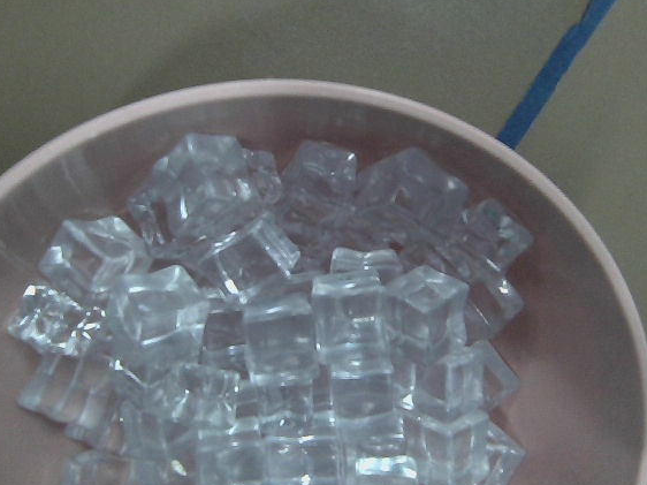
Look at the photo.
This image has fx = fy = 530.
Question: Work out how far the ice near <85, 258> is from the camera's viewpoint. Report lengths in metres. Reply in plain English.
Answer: Along the camera's viewing axis, the ice near <85, 258> is 0.163 m out.

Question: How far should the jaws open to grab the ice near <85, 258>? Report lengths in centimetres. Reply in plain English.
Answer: The width of the ice near <85, 258> is 2.9 cm.

